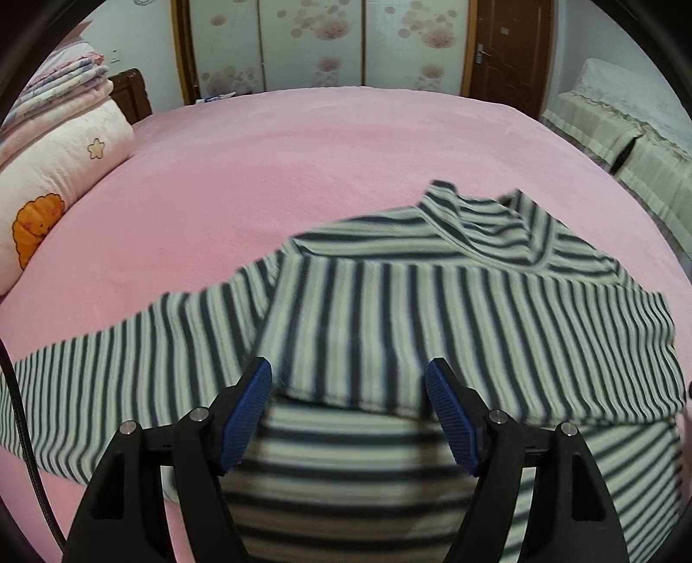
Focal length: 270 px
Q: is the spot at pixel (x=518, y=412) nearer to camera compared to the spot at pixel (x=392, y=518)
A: nope
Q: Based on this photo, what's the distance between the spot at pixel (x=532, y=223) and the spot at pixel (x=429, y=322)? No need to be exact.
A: 16 centimeters
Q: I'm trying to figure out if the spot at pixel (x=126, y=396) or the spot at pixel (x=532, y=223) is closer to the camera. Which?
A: the spot at pixel (x=126, y=396)
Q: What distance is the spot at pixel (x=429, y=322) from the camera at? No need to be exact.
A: 14 centimeters
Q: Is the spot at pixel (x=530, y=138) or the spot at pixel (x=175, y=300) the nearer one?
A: the spot at pixel (x=175, y=300)
